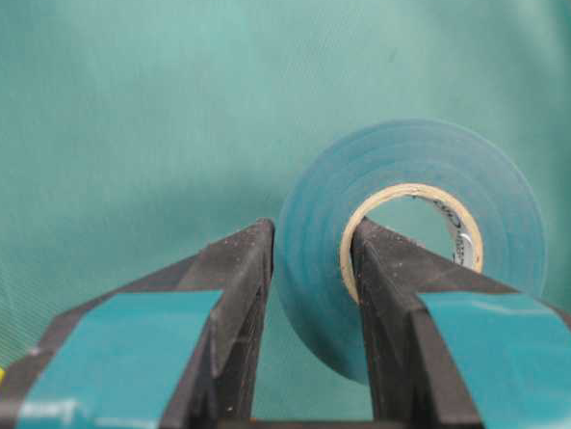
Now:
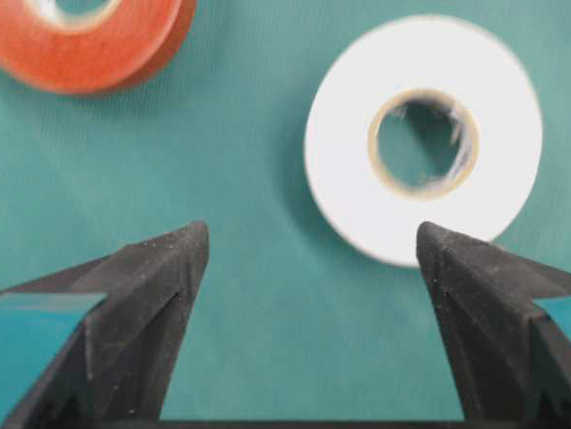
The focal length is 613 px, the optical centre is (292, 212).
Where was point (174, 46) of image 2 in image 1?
out of view
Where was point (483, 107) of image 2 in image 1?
out of view
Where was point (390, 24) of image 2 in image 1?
out of view
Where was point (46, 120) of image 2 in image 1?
out of view
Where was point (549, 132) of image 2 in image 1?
out of view
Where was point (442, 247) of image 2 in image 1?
on the gripper
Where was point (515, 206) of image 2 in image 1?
out of view
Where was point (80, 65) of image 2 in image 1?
out of view
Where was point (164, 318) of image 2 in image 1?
on the gripper
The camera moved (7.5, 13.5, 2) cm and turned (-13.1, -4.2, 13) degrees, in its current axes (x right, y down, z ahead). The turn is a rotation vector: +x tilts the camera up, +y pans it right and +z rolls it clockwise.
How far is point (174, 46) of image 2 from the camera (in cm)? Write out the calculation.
Same point in image 1: out of view, so can't triangulate
Depth ≈ 21.1 cm
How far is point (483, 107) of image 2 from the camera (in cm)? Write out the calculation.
Same point in image 1: out of view, so can't triangulate
Depth ≈ 19.8 cm
